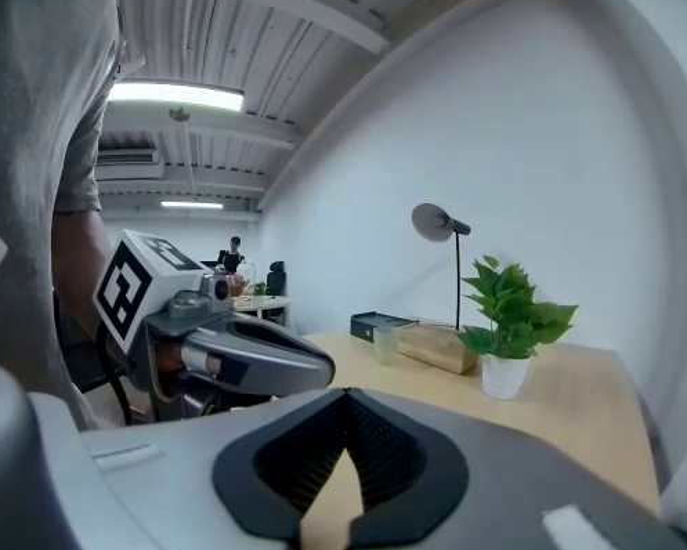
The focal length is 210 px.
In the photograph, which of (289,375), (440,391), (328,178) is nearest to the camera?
(289,375)

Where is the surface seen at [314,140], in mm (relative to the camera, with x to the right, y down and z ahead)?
(-336, -1546, 2180)

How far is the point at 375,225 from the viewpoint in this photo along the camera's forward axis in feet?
4.753

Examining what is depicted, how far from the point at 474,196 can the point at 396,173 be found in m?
0.570

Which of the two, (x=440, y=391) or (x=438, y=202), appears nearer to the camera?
(x=440, y=391)

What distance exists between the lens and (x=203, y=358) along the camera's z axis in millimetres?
119

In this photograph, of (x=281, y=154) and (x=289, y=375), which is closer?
(x=289, y=375)

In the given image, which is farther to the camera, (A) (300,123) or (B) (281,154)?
(B) (281,154)

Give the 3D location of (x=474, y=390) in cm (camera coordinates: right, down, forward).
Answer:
(28.0, 24.4, 36.2)

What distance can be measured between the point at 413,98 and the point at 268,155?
2.717 m

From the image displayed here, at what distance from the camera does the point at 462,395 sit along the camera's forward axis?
1.147 feet

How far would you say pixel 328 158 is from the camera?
199.7 centimetres

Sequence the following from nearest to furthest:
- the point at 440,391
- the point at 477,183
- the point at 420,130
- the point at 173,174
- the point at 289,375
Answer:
1. the point at 289,375
2. the point at 440,391
3. the point at 477,183
4. the point at 420,130
5. the point at 173,174

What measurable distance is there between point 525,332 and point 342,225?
1.641 metres

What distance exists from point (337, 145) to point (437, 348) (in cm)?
198.5

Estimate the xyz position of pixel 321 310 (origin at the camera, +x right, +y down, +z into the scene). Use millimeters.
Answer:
(-234, 370, 2170)

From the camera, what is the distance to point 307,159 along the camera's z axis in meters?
2.420

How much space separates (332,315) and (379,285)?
2.434 feet

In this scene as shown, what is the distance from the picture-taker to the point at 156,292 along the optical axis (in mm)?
120

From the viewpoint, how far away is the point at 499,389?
0.314 metres

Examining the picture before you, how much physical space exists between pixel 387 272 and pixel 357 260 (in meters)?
0.343

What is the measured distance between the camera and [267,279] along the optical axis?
3.329m

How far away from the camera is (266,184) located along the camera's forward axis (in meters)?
3.778
